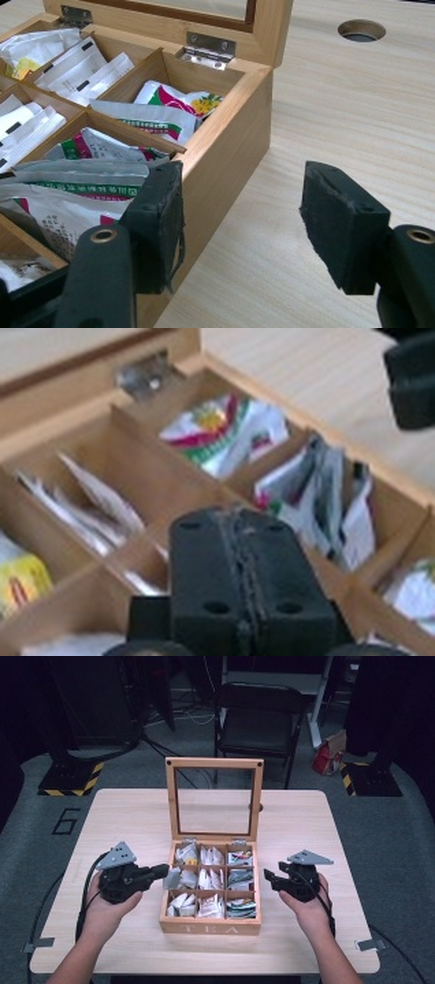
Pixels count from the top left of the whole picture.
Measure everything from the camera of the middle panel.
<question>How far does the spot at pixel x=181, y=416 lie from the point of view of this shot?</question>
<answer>0.350m</answer>
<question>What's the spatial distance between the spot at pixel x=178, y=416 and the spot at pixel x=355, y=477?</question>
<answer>0.100m</answer>
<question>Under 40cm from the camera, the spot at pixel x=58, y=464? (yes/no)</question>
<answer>yes</answer>
